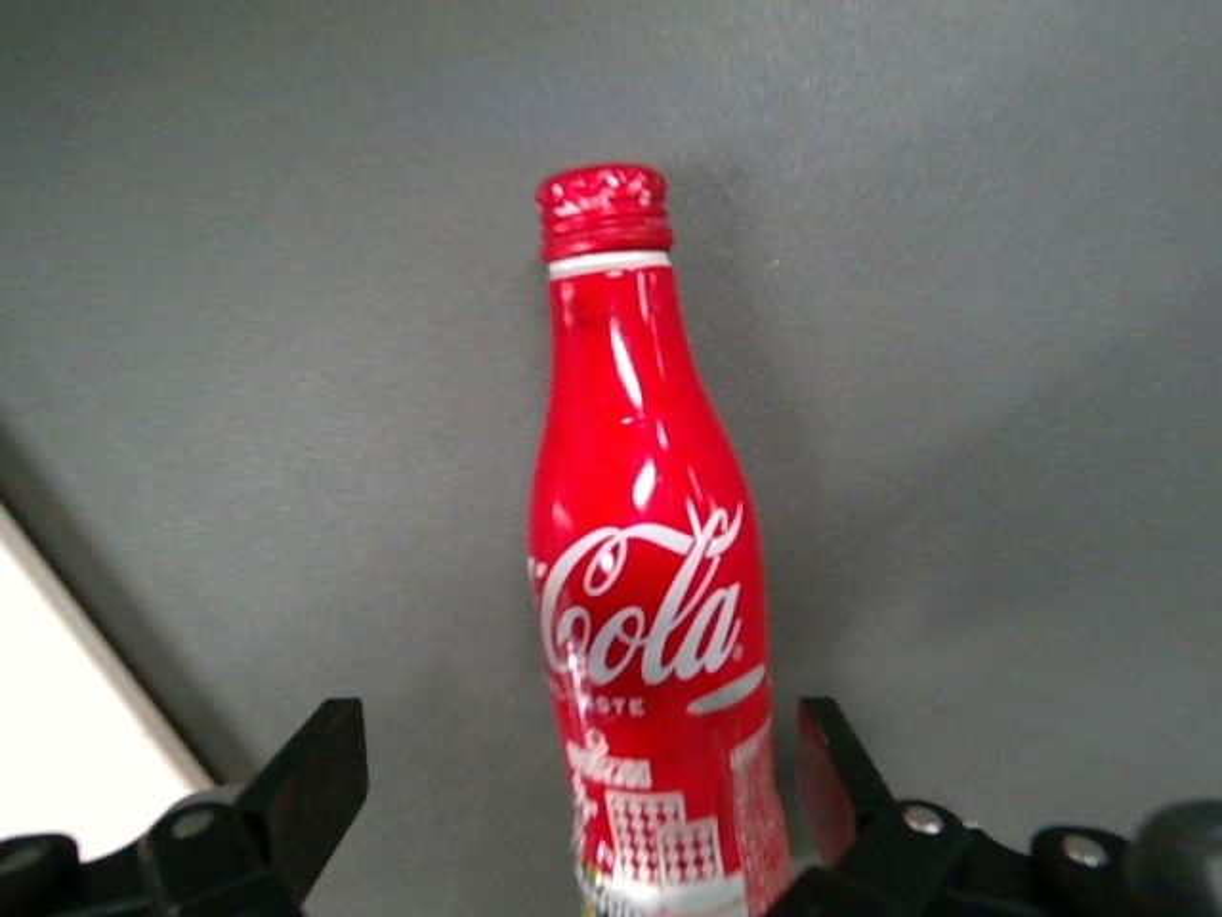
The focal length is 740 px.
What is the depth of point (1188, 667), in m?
0.186
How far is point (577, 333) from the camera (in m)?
0.148
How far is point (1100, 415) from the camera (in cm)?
17.9
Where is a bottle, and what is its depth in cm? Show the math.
Location: (646, 572)
Edges: (529, 557), (757, 532)
Span in the image = √((757 - 529)² + (557 - 532)²) = 229 px
Physical span ≈ 4.8 cm
Distance from the camera = focal length × physical span / span in the image = 740 × 4.8 / 229 = 15.5 cm
